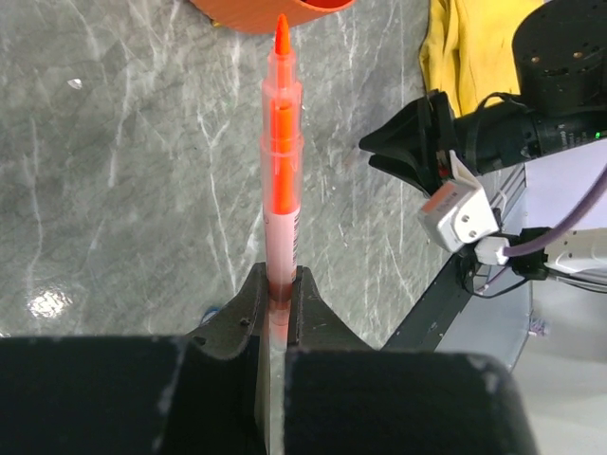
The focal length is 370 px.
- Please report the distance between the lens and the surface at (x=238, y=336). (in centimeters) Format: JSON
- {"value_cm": 7.8}
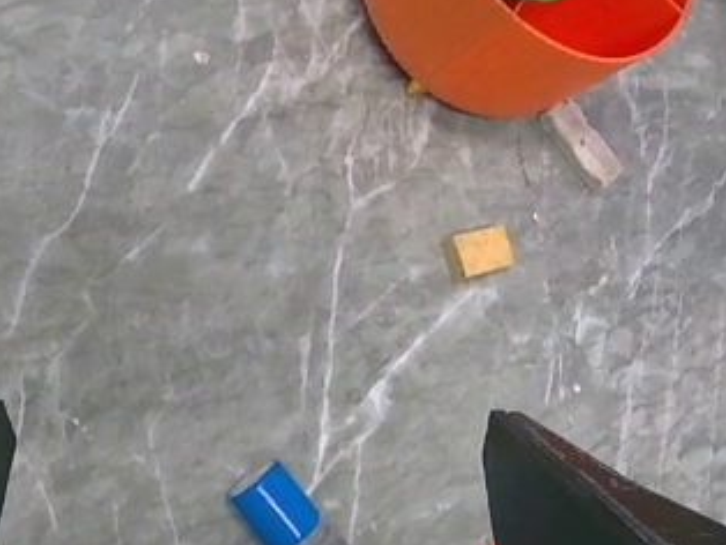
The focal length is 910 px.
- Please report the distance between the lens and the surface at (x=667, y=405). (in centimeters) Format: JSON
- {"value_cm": 51.7}
